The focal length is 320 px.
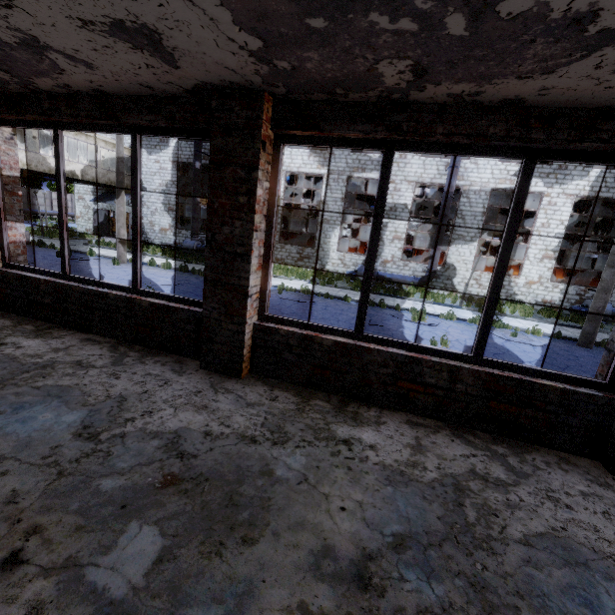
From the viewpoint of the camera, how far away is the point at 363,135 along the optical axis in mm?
3265

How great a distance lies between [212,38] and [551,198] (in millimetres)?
22893

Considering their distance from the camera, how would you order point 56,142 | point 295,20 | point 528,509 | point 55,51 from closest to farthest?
point 295,20, point 528,509, point 55,51, point 56,142

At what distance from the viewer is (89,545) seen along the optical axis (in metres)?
1.83

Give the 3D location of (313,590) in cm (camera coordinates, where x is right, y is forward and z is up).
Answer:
(4, 175, -156)

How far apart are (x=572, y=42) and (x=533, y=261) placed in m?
21.8

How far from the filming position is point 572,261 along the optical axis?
3462 centimetres

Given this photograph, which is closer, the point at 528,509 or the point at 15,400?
the point at 528,509

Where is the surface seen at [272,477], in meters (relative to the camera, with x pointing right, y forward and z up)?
(-0.28, 2.50, -1.34)

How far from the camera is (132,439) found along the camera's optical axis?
2.71 m

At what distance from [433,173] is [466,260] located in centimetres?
595

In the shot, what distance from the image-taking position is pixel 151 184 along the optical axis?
1023 inches

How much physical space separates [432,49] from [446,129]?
96cm

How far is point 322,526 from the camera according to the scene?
2.14 metres

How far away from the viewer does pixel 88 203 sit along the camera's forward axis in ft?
92.0

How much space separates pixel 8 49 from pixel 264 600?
4957 millimetres

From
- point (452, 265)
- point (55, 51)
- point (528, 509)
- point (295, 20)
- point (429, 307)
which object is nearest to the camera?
point (295, 20)

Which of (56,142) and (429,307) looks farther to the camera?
(429,307)

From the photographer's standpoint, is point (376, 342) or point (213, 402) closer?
point (213, 402)

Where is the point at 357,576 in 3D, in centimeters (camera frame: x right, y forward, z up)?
(29, 186, -157)

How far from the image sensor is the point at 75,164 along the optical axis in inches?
854

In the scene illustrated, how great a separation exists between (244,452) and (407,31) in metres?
3.30

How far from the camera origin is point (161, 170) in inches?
1004
